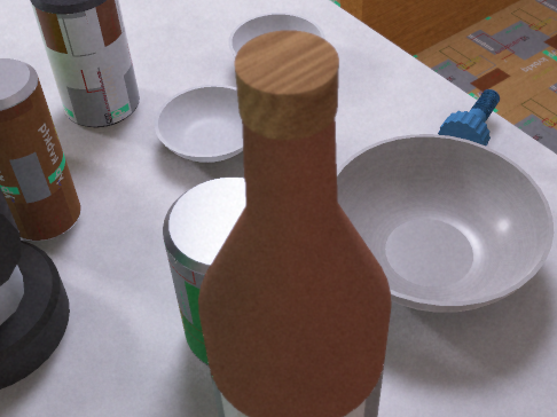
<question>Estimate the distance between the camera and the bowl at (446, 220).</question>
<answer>Approx. 56.3 cm.</answer>
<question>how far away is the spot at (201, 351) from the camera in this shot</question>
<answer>Approx. 47.9 cm.</answer>
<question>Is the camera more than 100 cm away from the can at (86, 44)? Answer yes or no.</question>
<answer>No.</answer>
